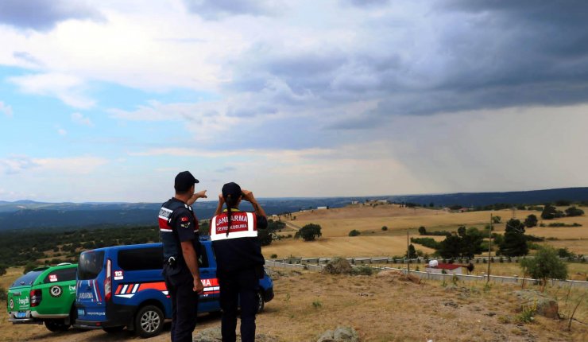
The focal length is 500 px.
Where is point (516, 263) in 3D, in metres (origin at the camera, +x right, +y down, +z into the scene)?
(23.86, 9.95, 54.03)

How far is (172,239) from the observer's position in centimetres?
603

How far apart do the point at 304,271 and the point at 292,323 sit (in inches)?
479

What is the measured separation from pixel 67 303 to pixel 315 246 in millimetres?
64979

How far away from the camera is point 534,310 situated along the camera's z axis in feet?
32.6

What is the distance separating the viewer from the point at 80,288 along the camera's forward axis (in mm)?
10156

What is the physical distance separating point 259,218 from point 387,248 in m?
70.4

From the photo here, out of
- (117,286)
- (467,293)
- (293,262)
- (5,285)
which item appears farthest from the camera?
(293,262)

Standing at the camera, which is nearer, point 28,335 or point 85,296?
point 85,296

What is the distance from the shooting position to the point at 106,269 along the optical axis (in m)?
9.78

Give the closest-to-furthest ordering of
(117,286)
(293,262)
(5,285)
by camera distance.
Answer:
1. (117,286)
2. (5,285)
3. (293,262)

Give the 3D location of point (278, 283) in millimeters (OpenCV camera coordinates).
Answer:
(-526, 3818, 17078)

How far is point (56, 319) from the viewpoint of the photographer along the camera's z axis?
41.0 feet

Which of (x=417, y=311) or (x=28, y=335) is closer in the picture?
(x=417, y=311)

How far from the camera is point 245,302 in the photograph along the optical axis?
19.5 feet

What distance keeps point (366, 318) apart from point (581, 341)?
12.3 ft

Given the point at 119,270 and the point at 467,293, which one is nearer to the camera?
the point at 119,270

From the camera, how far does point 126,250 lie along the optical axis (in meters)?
10.2

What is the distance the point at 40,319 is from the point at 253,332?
8519 millimetres

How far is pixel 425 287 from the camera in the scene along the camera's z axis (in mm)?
14773

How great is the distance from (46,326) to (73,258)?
52.7 metres

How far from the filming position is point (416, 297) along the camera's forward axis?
12219 millimetres

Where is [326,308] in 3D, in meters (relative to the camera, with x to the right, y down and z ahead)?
(0.76, 3.19, 11.64)
